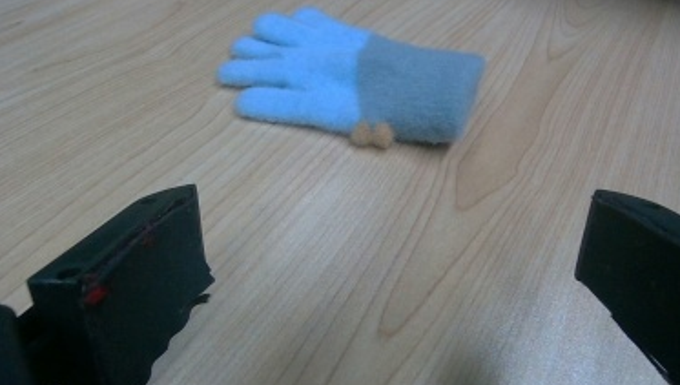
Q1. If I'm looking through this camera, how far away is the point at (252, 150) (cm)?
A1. roughly 17.2 centimetres

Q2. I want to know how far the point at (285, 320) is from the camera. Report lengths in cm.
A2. roughly 12.3 centimetres

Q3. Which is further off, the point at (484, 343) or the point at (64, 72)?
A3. the point at (64, 72)

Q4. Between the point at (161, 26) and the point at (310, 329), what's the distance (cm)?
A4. roughly 21.1 centimetres

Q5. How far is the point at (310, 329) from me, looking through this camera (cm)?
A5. roughly 12.2 centimetres

